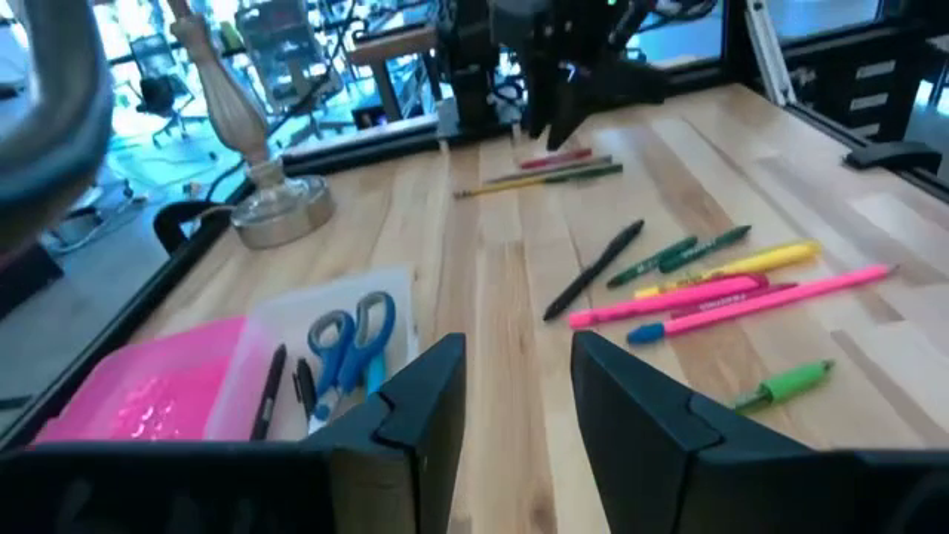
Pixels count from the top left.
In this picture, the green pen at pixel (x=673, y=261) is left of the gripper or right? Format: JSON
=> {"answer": "right"}
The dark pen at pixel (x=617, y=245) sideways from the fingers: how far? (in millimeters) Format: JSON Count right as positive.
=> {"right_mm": 105}
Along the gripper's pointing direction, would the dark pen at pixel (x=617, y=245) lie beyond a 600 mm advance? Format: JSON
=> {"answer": false}
